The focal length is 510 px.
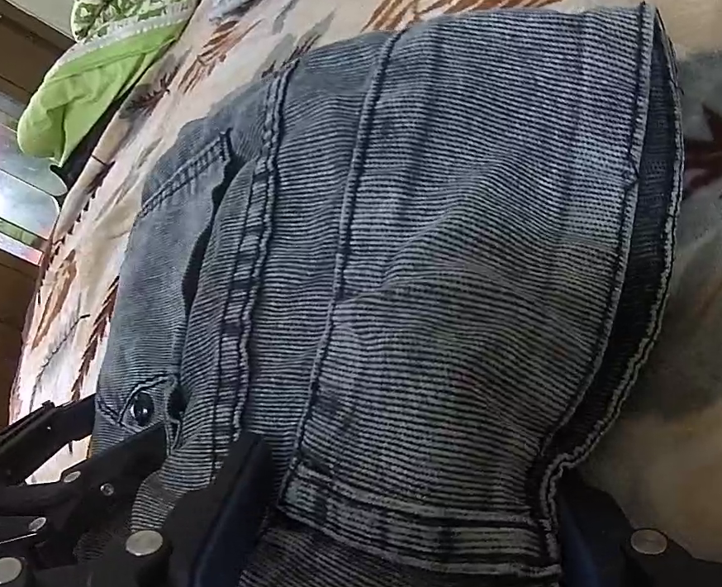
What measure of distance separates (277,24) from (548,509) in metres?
0.447

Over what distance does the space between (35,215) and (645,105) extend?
1.314 m

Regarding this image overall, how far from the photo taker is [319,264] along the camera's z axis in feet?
0.420

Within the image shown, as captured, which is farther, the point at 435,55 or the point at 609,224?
the point at 435,55

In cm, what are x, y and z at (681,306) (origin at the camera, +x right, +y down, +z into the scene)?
(7.3, 0.3, 9.9)

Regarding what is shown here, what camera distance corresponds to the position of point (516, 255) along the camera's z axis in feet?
0.329

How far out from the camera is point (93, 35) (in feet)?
2.046

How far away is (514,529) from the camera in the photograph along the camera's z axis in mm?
85

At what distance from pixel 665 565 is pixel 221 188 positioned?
0.172m

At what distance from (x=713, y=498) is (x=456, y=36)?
12.5cm

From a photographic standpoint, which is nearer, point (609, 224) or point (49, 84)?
point (609, 224)

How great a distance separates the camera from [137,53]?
635 millimetres

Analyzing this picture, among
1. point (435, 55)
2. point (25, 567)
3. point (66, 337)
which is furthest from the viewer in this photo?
point (66, 337)

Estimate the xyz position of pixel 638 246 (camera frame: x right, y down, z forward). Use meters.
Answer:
(0.056, -0.010, 0.092)

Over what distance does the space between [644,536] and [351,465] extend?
60 mm

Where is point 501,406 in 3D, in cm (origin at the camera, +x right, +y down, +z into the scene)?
(2.7, 2.2, 9.3)

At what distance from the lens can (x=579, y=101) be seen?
3.87 inches

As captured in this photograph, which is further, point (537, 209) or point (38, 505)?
point (38, 505)

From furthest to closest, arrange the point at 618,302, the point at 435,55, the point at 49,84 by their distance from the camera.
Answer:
the point at 49,84 > the point at 435,55 > the point at 618,302

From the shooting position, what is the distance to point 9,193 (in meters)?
1.009

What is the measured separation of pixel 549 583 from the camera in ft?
0.257

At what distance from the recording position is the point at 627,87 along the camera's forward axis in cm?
9.1

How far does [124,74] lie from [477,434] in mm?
763
